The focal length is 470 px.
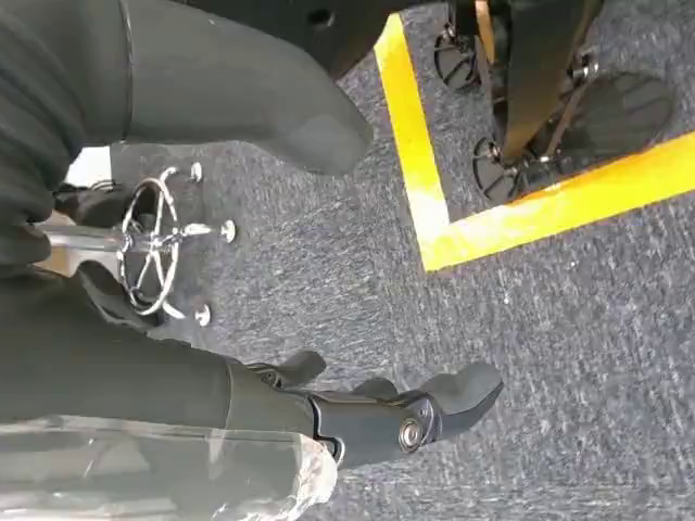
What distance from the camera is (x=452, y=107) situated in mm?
687

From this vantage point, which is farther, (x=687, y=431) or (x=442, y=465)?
(x=442, y=465)

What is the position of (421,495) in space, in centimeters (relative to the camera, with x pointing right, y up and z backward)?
(11.3, -35.4, -69.6)

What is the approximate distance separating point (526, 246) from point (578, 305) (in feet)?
0.326

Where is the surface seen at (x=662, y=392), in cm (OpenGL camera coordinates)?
(35.2, -14.7, -50.0)

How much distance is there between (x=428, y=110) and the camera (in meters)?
0.714

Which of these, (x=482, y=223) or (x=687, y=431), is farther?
(x=482, y=223)

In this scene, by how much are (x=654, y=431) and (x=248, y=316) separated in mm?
722

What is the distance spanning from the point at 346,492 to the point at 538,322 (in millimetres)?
444

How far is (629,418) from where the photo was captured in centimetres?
52.1

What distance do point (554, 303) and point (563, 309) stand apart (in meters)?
0.013

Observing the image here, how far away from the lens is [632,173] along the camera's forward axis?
528 millimetres

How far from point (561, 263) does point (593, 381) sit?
0.486 ft

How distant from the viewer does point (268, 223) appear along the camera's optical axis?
0.941m

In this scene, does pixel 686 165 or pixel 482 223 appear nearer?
pixel 686 165

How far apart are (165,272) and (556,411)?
919 millimetres

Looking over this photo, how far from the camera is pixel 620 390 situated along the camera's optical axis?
1.730 feet

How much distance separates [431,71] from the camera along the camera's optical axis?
713 mm

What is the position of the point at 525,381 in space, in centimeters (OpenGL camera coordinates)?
(23.4, -15.9, -60.2)

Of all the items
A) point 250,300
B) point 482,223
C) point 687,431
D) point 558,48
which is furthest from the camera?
point 250,300

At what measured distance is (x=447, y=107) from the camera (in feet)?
2.270

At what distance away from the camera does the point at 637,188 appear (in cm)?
52.4

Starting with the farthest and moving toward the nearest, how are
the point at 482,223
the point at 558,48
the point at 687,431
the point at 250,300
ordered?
the point at 250,300, the point at 482,223, the point at 687,431, the point at 558,48
